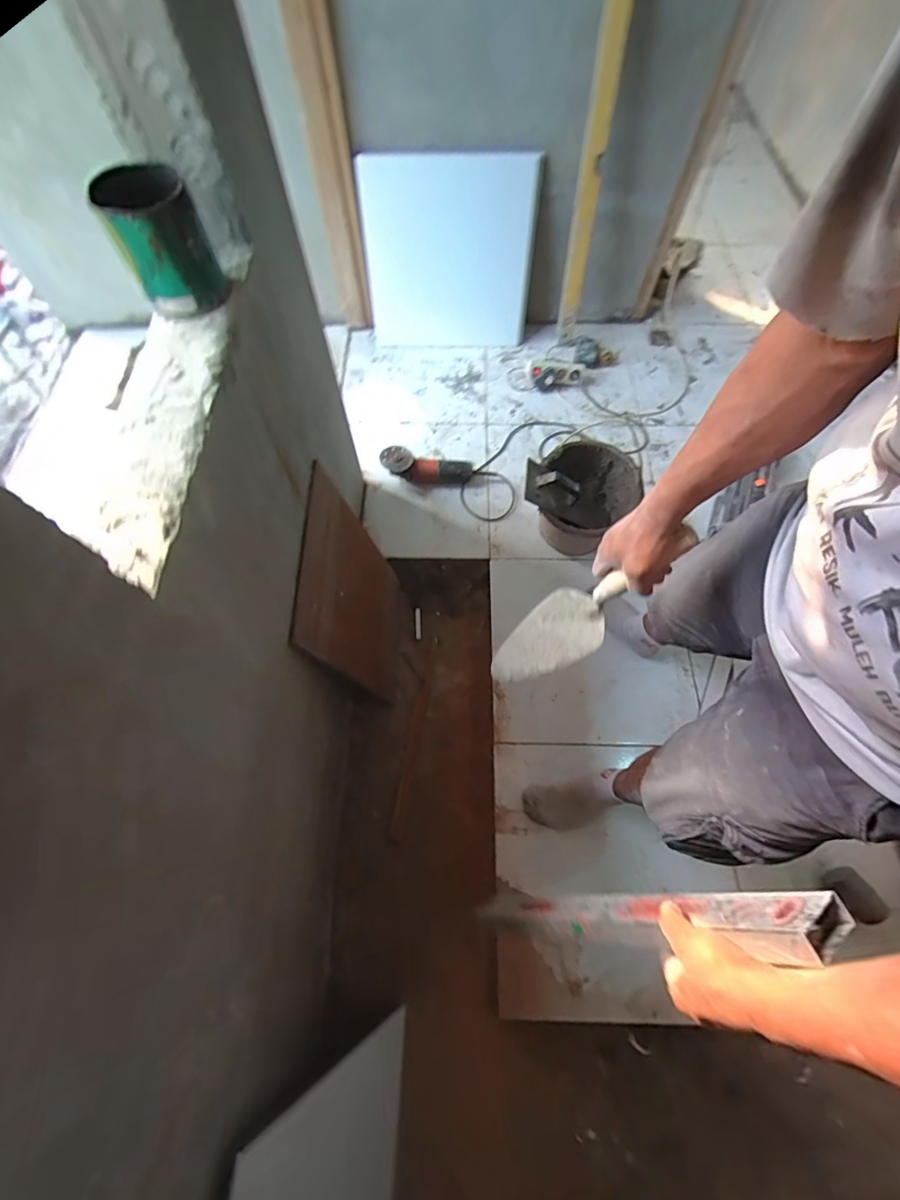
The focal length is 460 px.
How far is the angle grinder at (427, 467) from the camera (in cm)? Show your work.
Opposite edges: (378, 456), (471, 478)
True size ≈ 28.0 cm
Size in pixels = √((471 − 378)² + (478 − 456)²) = 96 px
Distance from the camera = focal length × true size ÷ size in pixels = 460 × 28.0 ÷ 96 = 134.2 cm
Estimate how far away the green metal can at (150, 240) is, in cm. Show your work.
Opposite edges: (119, 165), (210, 313)
True size ≈ 19.9 cm
Size in pixels = √((210 − 119)² + (313 − 165)²) = 174 px
Distance from the camera = focal length × true size ÷ size in pixels = 460 × 19.9 ÷ 174 = 52.6 cm
